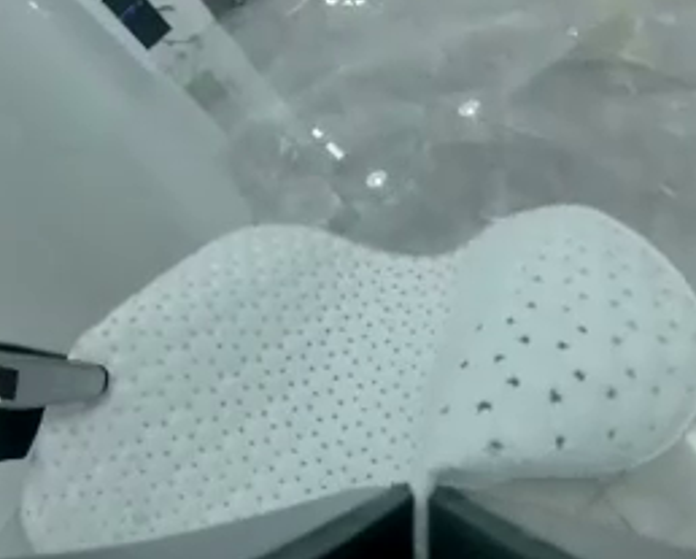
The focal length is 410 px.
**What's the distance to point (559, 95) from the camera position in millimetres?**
approximately 437 mm

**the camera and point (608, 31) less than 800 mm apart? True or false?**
true

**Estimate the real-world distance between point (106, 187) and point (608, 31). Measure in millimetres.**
approximately 714 mm

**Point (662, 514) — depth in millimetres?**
approximately 189 mm

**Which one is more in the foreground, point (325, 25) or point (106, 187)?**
point (106, 187)

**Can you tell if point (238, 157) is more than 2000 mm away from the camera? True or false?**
false

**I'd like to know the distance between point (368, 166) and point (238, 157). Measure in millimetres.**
approximately 392 mm

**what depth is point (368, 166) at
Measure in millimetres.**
approximately 570 mm

